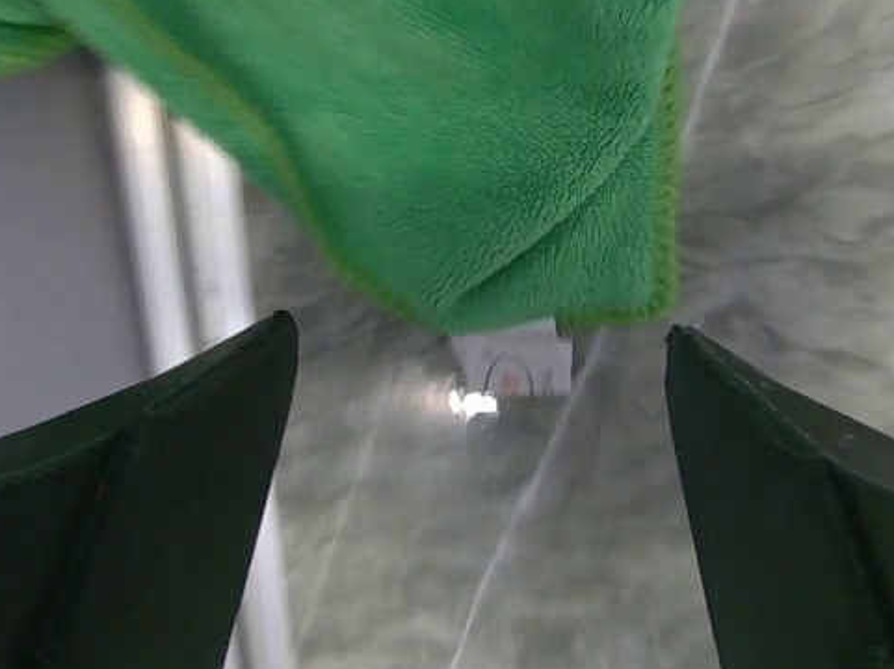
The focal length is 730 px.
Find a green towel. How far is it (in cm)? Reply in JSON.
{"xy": [406, 4], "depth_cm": 13.0}
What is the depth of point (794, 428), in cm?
9.1
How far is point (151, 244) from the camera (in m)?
0.172
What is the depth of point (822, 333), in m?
0.161
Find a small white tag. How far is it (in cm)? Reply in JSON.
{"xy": [517, 363], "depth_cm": 16.6}
